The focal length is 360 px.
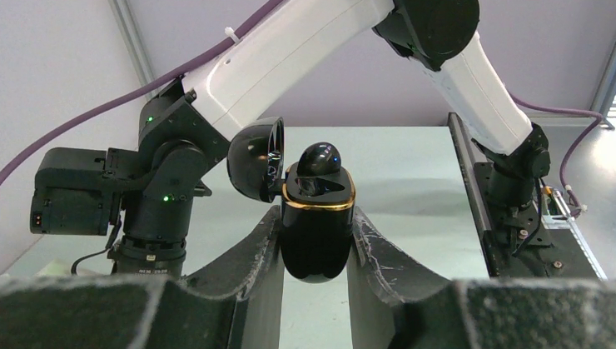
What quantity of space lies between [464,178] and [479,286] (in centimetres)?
64.8

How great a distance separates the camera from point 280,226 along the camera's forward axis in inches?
4.68

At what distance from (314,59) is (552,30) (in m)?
0.63

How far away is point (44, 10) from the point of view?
635 mm

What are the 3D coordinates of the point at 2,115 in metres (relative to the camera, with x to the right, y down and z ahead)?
(-0.475, -0.092, 0.571)

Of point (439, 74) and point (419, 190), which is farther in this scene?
point (419, 190)

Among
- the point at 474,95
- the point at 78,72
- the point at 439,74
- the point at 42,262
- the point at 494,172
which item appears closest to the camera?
the point at 439,74

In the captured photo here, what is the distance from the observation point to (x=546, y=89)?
0.74 m

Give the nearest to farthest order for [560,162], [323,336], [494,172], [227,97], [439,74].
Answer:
1. [227,97]
2. [439,74]
3. [323,336]
4. [494,172]
5. [560,162]

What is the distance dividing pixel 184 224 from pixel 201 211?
300 millimetres

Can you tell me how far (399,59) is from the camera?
0.76m

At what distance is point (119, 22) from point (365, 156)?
61.9cm

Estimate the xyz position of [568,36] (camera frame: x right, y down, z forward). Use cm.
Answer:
(51.2, -27.2, 67.3)

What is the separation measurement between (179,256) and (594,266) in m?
0.50

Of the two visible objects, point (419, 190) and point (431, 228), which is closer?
point (431, 228)

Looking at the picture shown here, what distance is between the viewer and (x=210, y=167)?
0.30m

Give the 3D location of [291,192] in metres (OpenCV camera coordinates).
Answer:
(-0.005, 0.005, 0.103)

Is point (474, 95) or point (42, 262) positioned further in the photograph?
point (42, 262)

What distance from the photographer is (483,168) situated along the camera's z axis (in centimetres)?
61.6

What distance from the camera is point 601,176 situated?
580 millimetres

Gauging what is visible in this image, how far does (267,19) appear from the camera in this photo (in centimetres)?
28.3

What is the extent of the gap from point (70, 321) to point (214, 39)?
2.833 ft

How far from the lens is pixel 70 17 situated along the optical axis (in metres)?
0.69
